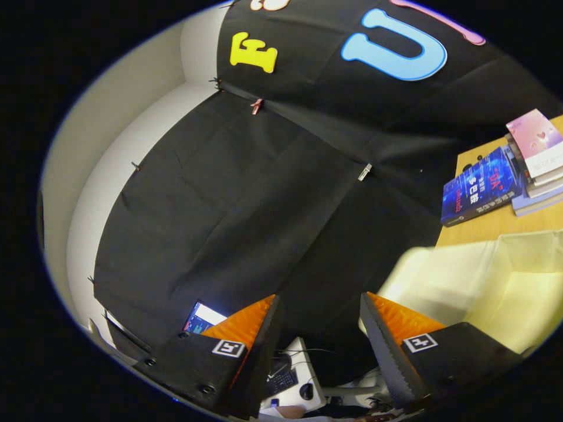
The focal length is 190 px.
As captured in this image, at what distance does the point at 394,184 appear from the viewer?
0.79 metres

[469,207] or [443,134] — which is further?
[443,134]

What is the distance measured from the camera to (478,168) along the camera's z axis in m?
0.30

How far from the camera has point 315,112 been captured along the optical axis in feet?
2.70

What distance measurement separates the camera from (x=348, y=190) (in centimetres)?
83.2

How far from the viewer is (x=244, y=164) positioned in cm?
84.7

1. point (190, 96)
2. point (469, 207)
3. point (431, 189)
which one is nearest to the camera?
point (469, 207)

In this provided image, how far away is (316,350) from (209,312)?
50.8 centimetres

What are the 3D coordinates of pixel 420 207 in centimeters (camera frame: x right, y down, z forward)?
(66.6, -2.9, 75.7)

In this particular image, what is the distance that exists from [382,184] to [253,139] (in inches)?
26.85

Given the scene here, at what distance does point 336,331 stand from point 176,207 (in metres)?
0.94

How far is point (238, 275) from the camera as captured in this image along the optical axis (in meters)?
0.73

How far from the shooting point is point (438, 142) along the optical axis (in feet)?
1.72

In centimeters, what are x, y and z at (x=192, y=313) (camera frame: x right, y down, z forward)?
(-39.2, 45.8, 62.1)

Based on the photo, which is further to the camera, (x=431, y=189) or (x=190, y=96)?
(x=190, y=96)

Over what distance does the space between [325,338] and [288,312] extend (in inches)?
9.18

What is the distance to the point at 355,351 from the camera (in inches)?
24.99
